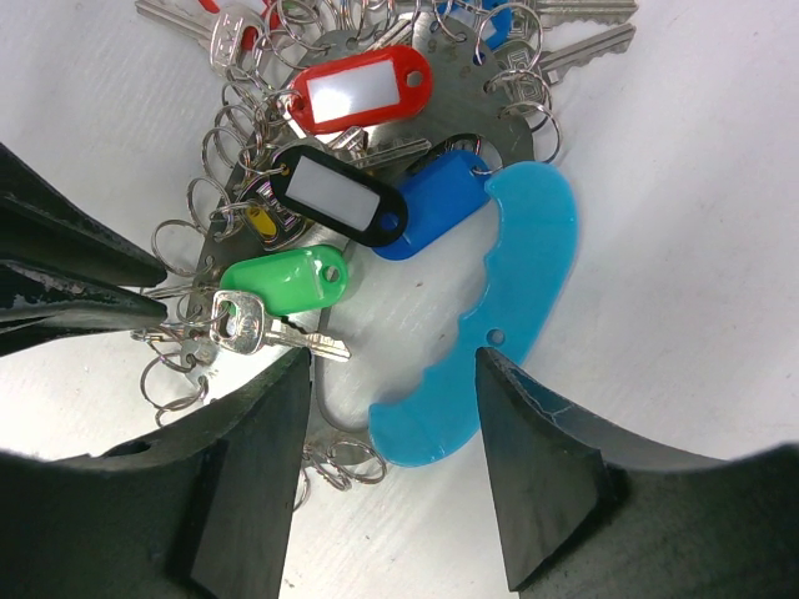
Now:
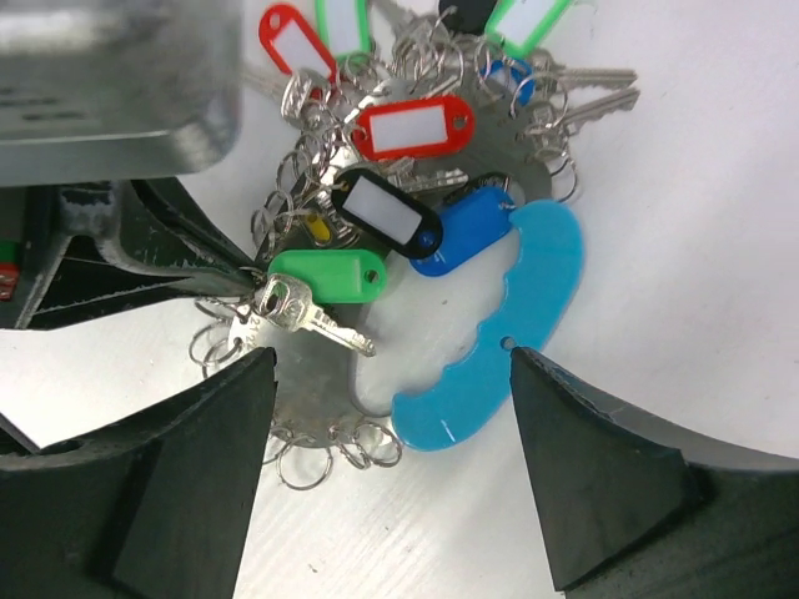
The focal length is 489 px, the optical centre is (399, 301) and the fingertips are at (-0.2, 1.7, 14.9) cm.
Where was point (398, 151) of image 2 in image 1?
[344, 120]
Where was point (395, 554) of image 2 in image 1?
[378, 564]
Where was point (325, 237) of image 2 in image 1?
[271, 232]
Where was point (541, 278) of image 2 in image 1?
[528, 257]
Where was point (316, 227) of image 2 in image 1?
[260, 221]
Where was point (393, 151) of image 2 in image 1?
[338, 120]
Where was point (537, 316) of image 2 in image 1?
[528, 299]
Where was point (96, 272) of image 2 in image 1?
out of view
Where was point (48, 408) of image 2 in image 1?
out of view
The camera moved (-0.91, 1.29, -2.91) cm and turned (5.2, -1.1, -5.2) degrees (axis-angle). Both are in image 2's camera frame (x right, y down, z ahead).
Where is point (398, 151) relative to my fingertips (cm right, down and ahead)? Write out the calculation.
Match in image 1: (344, 120)
Lens distortion: small
With the camera's turn undone = (344, 120) rotated by (-5.2, 1.1, 5.2) degrees = (369, 166)
Disparity in x = 369 - 398 = -29 px
Pixels from centre = 369 - 399 = -30 px
Depth = (focal length * move right - pixels from centre * move ahead) / disparity = (489 * (-0.91) - (-30) * (-2.91)) / (-29) = (-444.99 - 87.3) / (-29) = -532.29 / (-29) = 18.4 cm
Right of the camera = (x - centre x) * depth / focal length = (398 - 399) * 18.4 / 489 = 0.0 cm
Down from the camera = (y - centre y) * depth / focal length = (151 - 301) * 18.4 / 489 = -5.6 cm
From the fingertips = (right, down, depth) - fingertips = (0.0, -5.6, 18.4) - (-0.2, 1.7, 14.9) = (0.2, -7.3, 3.5) cm
Would the fingertips close on that exact spot? no
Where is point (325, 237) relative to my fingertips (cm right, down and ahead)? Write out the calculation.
Match in image 1: (271, 232)
Lens distortion: small
With the camera's turn undone = (271, 232) rotated by (-5.2, 1.1, 5.2) degrees = (287, 266)
Disparity in x = 287 - 325 = -38 px
Pixels from centre = 287 - 399 = -112 px
Depth = (focal length * move right - pixels from centre * move ahead) / disparity = (489 * (-0.91) - (-112) * (-2.91)) / (-38) = (-444.99 - 325.92) / (-38) = -770.91 / (-38) = 20.3 cm
Right of the camera = (x - centre x) * depth / focal length = (325 - 399) * 20.3 / 489 = -3.1 cm
Down from the camera = (y - centre y) * depth / focal length = (237 - 301) * 20.3 / 489 = -2.7 cm
From the fingertips = (right, down, depth) - fingertips = (-3.1, -2.7, 20.3) - (-0.2, 1.7, 14.9) = (-2.9, -4.4, 5.4) cm
Would the fingertips close on that exact spot? no
